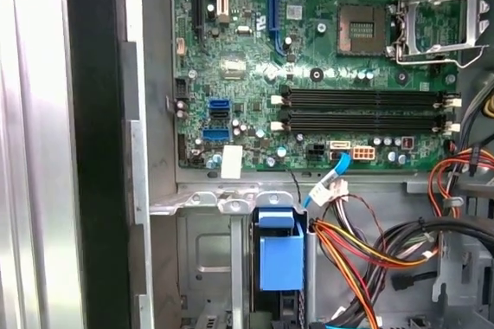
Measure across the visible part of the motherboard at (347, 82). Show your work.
Physical size ≈ 24.2 cm
Edge pixels: (175, 82), (455, 82)
Size in the image = 455 - 175 = 280 px
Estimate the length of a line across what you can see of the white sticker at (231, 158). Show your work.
Physical size ≈ 2.4 cm
Edge pixels: (230, 178), (233, 145)
Size in the image = √((233 - 230)² + (178 - 145)²) = 33 px
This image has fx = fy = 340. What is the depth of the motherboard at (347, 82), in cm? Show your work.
Depth = focal length · physical size / size in the image = 340 · 24.2 / 280 = 29.4 cm
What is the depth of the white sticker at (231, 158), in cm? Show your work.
Depth = focal length · physical size / size in the image = 340 · 2.4 / 33 = 24.7 cm
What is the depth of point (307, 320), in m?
0.18
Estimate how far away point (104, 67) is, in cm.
13.6
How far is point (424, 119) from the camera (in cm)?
29.6
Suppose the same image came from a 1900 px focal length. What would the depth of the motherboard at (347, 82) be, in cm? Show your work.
Depth = focal length · physical size / size in the image = 1900 · 24.2 / 280 = 164.2 cm
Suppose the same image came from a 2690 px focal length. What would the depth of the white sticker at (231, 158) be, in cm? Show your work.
Depth = focal length · physical size / size in the image = 2690 · 2.4 / 33 = 195.6 cm
